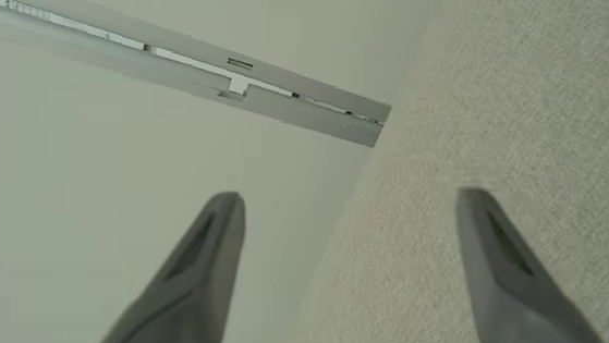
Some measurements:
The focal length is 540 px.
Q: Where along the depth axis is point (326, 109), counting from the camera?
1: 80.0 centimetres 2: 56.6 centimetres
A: 1
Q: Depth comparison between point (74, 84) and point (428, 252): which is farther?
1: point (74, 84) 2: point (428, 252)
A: 1
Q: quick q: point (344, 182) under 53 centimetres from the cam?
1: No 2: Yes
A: 1
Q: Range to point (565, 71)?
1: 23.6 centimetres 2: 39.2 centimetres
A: 1
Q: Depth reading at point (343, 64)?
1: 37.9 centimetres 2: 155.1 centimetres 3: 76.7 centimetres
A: 3
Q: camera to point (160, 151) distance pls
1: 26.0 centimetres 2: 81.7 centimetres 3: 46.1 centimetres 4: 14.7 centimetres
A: 2
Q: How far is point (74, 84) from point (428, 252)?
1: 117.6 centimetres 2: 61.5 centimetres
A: 2
